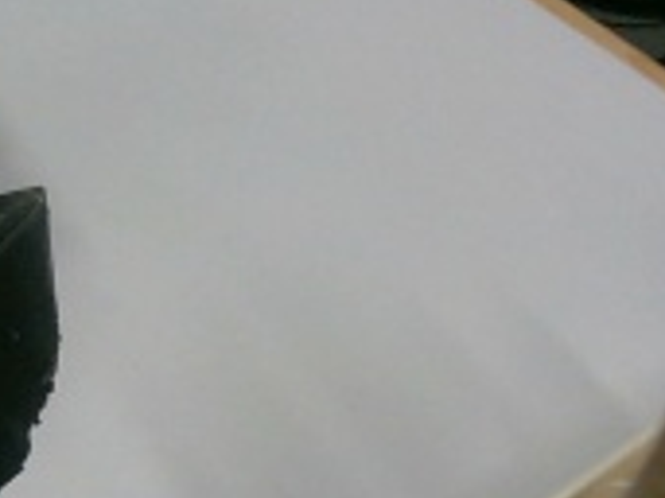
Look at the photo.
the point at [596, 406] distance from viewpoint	35.3 centimetres.
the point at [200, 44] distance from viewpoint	49.6 centimetres.
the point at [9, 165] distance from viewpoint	42.3 centimetres.
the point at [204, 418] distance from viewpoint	33.9 centimetres.
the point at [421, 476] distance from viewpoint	32.9 centimetres.
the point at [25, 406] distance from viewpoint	8.4 centimetres.
